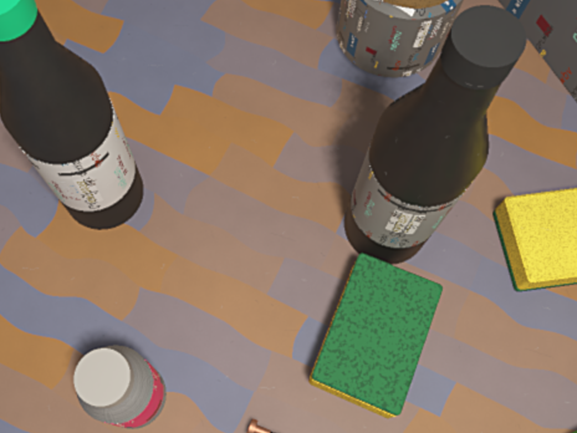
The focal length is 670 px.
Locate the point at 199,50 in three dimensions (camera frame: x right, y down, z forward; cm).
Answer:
(-7.3, -13.5, 53.8)

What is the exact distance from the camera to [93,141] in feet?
1.21

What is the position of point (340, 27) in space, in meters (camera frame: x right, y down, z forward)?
(0.040, -0.147, 0.525)

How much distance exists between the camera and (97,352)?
0.35 m

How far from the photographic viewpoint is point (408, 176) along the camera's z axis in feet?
1.15

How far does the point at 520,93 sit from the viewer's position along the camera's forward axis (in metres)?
0.54

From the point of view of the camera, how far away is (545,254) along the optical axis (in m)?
0.46

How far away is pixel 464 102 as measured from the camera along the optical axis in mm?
299

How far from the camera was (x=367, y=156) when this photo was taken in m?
0.39

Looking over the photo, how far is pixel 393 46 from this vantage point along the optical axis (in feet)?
1.61

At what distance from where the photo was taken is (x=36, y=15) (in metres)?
0.29

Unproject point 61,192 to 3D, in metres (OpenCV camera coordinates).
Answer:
(-0.145, -0.016, 0.418)
